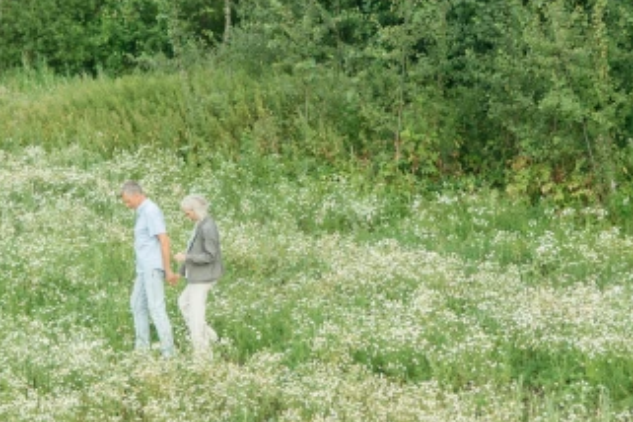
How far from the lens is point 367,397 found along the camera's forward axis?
936cm

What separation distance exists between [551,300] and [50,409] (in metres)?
4.74

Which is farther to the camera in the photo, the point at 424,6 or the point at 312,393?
the point at 424,6

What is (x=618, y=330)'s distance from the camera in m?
10.6

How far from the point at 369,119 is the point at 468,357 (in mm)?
8140

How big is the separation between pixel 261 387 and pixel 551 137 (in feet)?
27.0

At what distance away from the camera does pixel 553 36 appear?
1640cm

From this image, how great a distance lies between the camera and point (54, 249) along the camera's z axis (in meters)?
14.1

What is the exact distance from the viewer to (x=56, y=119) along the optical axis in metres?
22.2

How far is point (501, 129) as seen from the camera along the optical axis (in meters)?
17.9

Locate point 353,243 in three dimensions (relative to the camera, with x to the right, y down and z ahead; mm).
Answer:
(424, 365, 14208)

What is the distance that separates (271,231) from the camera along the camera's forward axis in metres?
15.0

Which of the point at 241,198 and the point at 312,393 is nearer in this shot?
the point at 312,393

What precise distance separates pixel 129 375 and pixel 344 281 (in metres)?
3.08

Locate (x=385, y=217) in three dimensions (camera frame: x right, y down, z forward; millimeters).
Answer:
(878, 80, 15858)

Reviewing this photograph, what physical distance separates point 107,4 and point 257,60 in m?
21.1

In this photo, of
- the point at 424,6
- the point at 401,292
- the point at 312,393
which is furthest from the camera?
the point at 424,6

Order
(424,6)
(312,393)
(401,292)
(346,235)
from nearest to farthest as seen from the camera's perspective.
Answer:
(312,393)
(401,292)
(346,235)
(424,6)

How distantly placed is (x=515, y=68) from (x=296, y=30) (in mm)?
4051

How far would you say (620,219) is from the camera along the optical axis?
15.2 m

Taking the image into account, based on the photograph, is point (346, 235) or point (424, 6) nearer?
point (346, 235)

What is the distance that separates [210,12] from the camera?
40411mm

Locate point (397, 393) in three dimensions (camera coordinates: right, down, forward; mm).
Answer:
(601, 1358, 9425)
